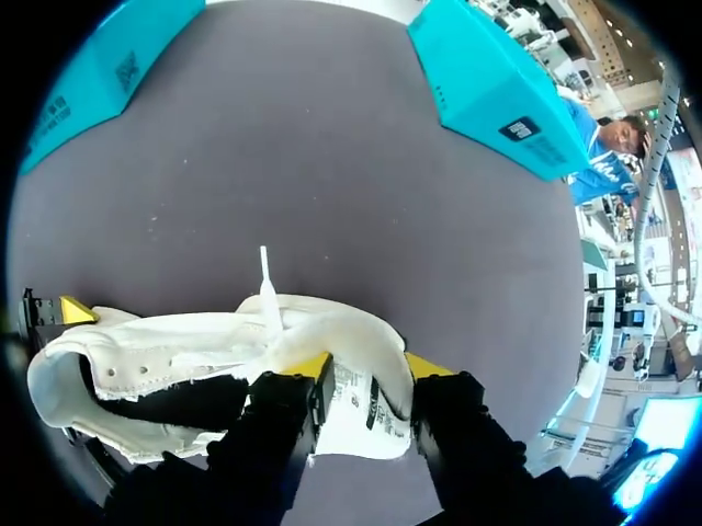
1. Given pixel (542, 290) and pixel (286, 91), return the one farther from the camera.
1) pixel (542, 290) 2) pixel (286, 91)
1) pixel (542, 290)
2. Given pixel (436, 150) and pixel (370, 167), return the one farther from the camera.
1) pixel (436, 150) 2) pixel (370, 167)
1) pixel (436, 150)
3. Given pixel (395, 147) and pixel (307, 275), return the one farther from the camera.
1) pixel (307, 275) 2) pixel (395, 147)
2) pixel (395, 147)
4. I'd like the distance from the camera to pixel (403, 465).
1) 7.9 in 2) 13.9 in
1) 7.9 in
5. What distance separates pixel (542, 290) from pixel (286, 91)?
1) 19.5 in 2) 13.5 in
1) 19.5 in
